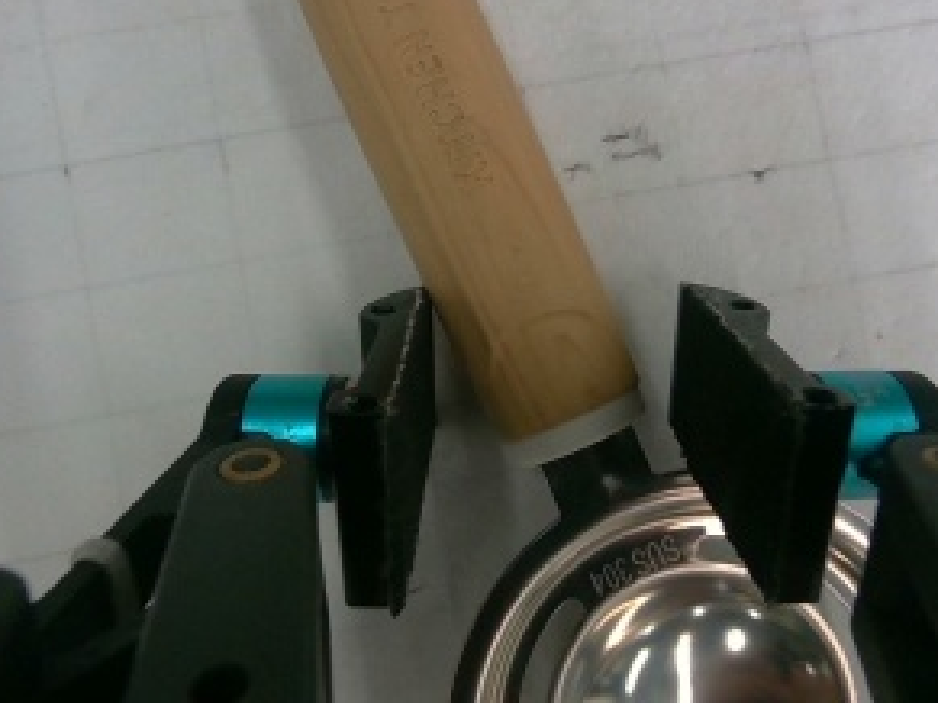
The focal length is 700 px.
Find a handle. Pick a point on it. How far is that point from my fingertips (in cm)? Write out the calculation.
Where the fingertips would meet: pixel (538, 356), depth ≈ 11.2 cm
Handle: pixel (446, 124), depth ≈ 9.2 cm
Ahead = object depth - fingertip depth = 9.2 - 11.2 = -2.0 cm
Right of the fingertips ≈ -1.4 cm
Down from the fingertips ≈ -3.2 cm
Distance = √(ahead² + right² + down²) = √((-2.0)² + (-1.4)² + (-3.2)²) = 4.0 cm
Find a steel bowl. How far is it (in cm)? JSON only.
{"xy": [678, 640], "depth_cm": 10.3}
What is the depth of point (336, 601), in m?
0.10
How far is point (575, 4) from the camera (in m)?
0.11
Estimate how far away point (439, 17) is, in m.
0.09
